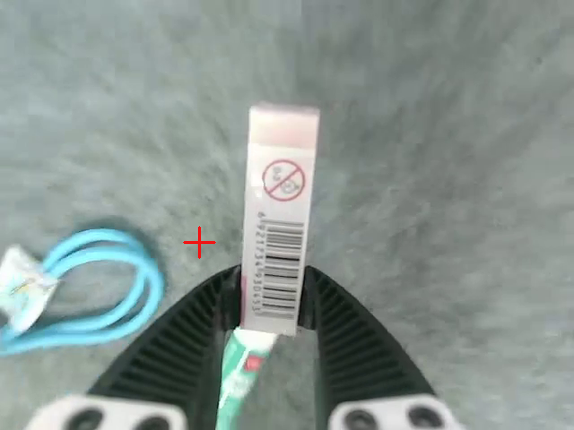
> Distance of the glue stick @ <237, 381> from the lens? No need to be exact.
7 inches
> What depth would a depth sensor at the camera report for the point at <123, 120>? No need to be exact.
7 inches
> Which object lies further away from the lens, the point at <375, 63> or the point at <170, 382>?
the point at <375, 63>
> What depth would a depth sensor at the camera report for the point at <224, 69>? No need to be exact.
6 inches
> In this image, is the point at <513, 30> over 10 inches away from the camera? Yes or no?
no
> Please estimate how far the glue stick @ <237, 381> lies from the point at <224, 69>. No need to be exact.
5 inches
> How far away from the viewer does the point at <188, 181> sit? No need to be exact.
7 inches
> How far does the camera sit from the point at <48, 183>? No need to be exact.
7 inches
